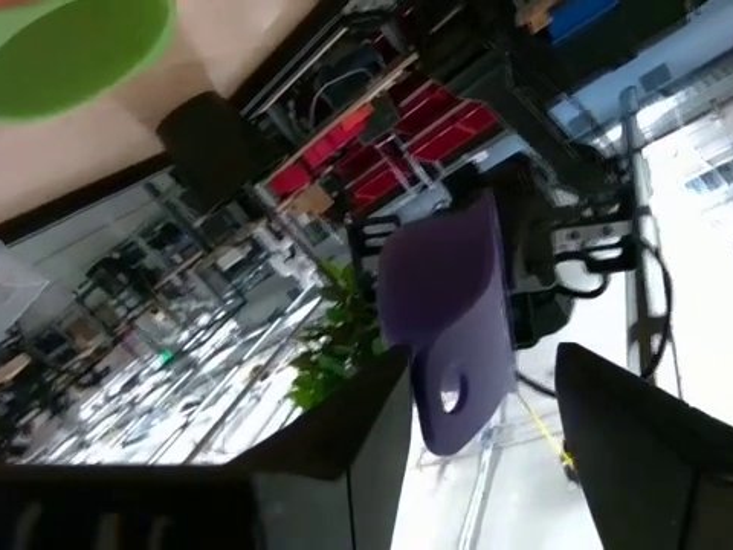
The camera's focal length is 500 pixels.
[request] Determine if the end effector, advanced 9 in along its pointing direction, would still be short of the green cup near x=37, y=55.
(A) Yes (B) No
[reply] (B)
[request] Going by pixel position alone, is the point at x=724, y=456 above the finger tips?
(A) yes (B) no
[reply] (B)
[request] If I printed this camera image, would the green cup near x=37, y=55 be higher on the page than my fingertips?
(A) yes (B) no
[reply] (A)
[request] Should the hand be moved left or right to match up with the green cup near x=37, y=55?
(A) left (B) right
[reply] (A)
